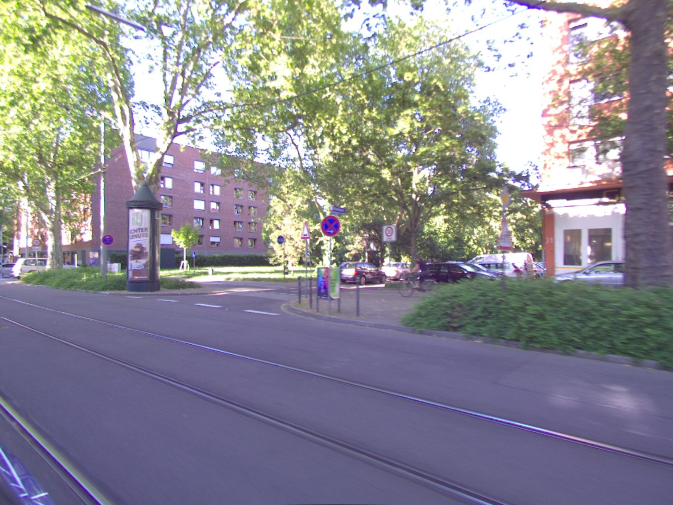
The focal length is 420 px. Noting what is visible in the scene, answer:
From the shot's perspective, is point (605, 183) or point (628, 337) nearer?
point (628, 337)

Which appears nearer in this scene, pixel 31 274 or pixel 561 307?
pixel 561 307

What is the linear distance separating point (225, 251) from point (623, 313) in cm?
7376

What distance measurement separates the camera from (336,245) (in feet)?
136

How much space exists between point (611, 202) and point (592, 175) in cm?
161

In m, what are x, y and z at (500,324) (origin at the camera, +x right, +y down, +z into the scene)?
(3.15, 1.34, 8.07)

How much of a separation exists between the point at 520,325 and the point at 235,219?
2924 inches

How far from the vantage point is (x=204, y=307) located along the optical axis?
47.4 ft

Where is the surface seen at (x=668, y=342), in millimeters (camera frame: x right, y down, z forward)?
(4994, 1314, 6297)

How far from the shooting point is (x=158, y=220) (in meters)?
21.4

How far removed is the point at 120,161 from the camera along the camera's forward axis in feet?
207

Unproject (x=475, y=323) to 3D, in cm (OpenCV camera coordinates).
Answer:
(278, 139, 839)

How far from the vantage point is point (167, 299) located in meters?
18.6

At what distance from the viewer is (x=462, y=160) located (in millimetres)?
17683

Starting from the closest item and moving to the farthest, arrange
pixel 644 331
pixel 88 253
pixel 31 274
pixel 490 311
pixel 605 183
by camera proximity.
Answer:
pixel 644 331 → pixel 490 311 → pixel 605 183 → pixel 31 274 → pixel 88 253

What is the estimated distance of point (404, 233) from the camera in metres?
22.1

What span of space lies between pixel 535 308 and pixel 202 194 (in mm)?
71990

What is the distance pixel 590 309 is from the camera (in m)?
7.27

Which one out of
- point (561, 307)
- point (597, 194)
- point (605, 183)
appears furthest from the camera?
point (597, 194)

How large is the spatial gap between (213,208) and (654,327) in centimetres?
7450

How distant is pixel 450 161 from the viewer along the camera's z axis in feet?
57.1

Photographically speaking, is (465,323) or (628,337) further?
(465,323)

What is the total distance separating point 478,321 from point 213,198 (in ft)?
235
